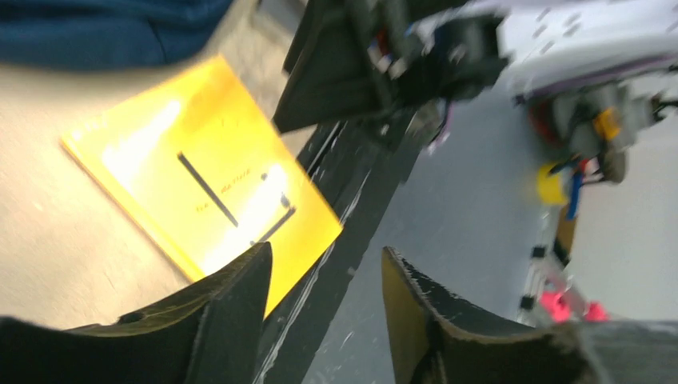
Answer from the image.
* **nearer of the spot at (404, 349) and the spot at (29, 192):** the spot at (404, 349)
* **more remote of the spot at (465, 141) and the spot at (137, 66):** the spot at (465, 141)
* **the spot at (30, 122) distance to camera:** 0.239 m
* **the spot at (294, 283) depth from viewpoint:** 0.349 m
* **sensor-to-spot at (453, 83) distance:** 0.393 m
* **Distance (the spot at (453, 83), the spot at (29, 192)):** 0.398 m
